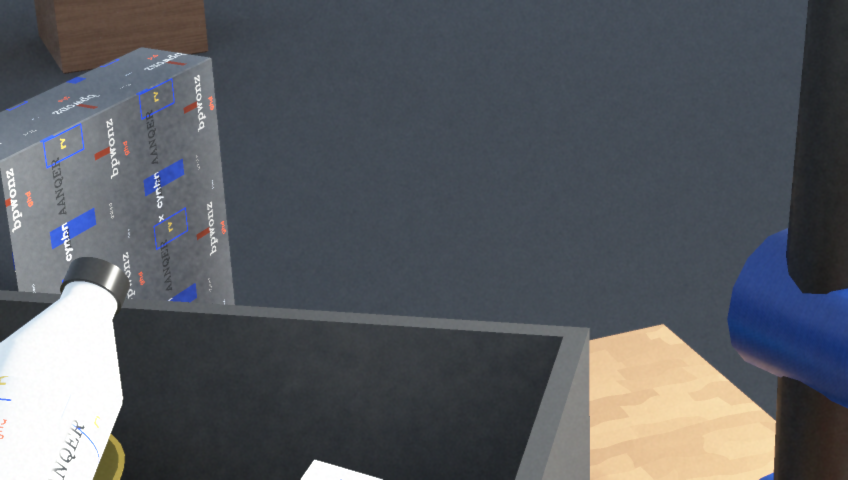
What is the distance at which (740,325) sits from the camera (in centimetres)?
101.2

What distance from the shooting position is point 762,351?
1.008 meters

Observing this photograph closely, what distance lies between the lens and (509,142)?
3.476 meters

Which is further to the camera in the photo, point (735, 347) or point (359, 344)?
point (735, 347)

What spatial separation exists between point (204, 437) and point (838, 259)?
0.353 meters

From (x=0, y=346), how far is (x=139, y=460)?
0.612 feet

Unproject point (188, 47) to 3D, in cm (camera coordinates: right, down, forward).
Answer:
(-53.4, -43.7, 405.9)

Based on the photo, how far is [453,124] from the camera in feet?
11.748

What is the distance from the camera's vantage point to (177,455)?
3.142ft

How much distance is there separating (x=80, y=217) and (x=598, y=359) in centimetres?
45.5

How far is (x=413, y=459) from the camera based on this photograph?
925 mm

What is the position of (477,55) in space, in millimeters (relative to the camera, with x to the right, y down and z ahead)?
(119, -410, 3977)

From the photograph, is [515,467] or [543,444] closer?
[543,444]

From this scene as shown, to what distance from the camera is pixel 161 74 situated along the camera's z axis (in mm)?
1074

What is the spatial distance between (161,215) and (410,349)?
0.818 feet

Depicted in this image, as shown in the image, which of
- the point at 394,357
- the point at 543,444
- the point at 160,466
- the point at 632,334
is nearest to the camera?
the point at 543,444

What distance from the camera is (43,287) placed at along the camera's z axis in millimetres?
1000

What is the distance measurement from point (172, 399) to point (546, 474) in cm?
25.5

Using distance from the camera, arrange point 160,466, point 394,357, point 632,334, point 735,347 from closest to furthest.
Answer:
point 394,357 < point 160,466 < point 735,347 < point 632,334

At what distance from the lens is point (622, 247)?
3004 mm

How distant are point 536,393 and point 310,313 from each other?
122 millimetres

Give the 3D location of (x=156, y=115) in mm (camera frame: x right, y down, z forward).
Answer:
(-159, -74, 1062)

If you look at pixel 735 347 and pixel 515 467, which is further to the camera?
pixel 735 347
